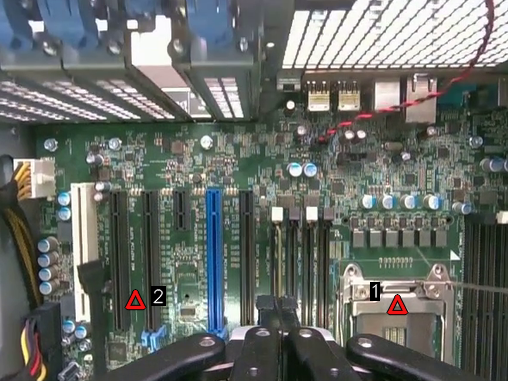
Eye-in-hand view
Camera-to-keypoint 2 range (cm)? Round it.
Approx. 22 centimetres.

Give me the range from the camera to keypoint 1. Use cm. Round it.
Approx. 21 centimetres.

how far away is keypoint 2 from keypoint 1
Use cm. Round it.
Approx. 17 centimetres.

